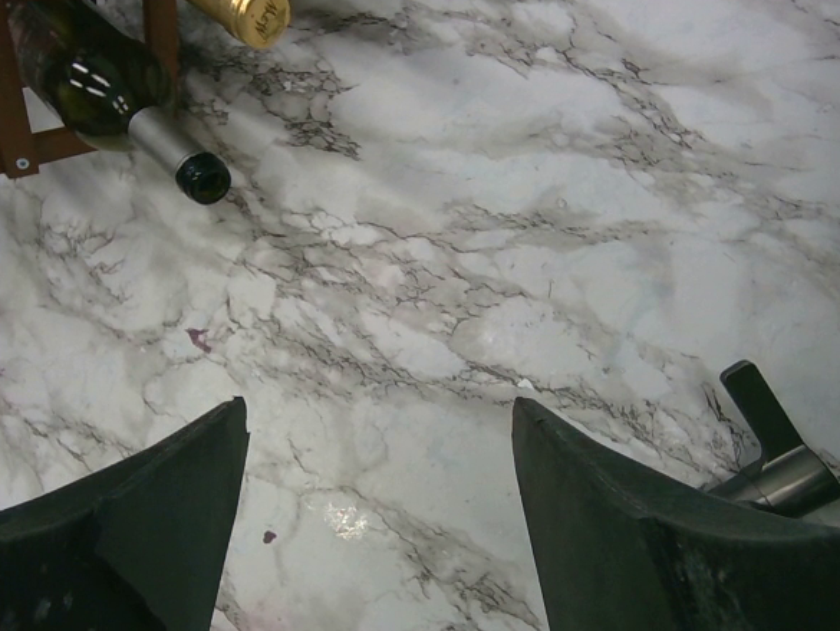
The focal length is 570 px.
From which side should air be blown at the wine rack located at 16,151 to move it away from the photo's middle, right or left?
Right
Which of the gripper's sides, right or left, faces the wine bottle located at 109,89 from the wrist camera's view?
Left
If you stood in front of the camera looking at it, would the wine rack located at 16,151 be on your left?
No
